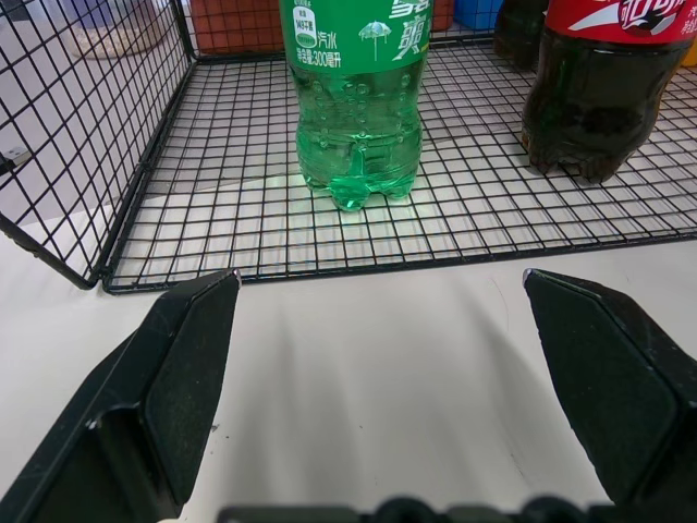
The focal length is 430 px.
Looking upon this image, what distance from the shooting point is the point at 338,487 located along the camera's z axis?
0.408ft

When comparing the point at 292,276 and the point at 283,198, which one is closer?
the point at 292,276

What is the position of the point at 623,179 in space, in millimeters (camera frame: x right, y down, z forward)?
(147, -45, 226)

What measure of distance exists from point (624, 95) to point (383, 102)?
0.346 ft

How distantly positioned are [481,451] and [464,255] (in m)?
0.086

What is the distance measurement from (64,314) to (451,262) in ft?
0.531

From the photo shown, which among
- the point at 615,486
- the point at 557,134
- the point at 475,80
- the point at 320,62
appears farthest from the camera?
the point at 475,80

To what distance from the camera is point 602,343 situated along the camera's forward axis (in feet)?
0.243

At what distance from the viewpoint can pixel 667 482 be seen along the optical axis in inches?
2.42

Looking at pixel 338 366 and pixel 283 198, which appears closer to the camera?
pixel 338 366

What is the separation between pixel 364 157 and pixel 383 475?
12.7 cm

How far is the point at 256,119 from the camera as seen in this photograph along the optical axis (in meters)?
0.290

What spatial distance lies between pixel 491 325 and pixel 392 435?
5.8 cm

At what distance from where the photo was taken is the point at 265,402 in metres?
0.144

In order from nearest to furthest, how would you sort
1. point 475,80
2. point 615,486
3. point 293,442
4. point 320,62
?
point 615,486 < point 293,442 < point 320,62 < point 475,80

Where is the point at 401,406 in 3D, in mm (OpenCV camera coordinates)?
(18, 47, 141)

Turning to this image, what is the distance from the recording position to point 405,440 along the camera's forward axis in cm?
13.3

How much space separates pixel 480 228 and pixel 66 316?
0.599ft

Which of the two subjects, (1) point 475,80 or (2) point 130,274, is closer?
(2) point 130,274

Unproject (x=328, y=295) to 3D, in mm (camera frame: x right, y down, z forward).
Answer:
(-8, 13, 176)

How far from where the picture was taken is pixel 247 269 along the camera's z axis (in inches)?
7.40

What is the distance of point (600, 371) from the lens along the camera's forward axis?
75 mm

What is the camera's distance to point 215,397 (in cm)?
8.6
